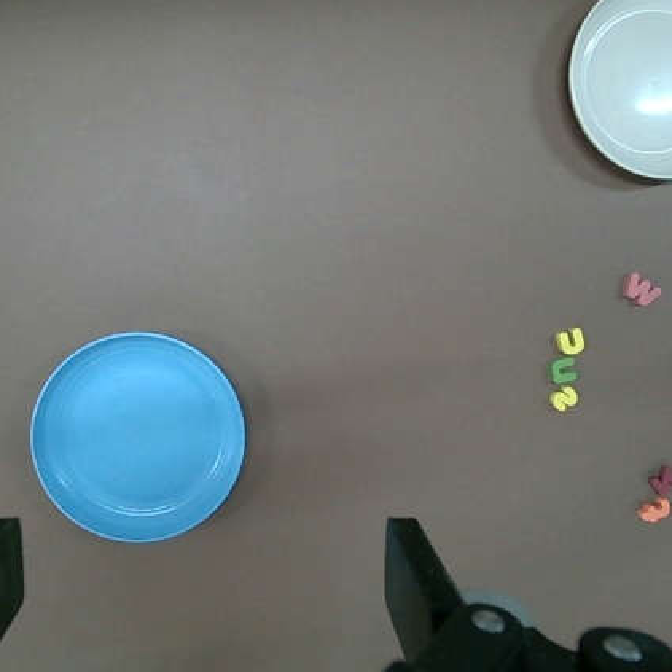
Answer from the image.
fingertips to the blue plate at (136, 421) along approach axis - 42 centimeters
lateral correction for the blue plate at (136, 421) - left
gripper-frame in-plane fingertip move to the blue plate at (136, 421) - left by 9 centimeters, down by 9 centimeters
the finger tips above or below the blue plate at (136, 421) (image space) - below
